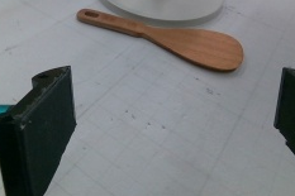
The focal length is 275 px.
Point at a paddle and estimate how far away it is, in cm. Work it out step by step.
Position in the image: (171, 38)
Endpoints: (79, 21), (243, 57)
Apparent span = √((243 − 79)² + (57 − 21)²) = 168 px
Actual span ≈ 21.6 cm
Depth = focal length × actual span / apparent span = 275 × 21.6 / 168 = 35.4 cm
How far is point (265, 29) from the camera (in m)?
0.41
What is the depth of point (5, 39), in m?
0.32
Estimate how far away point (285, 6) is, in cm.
46.4
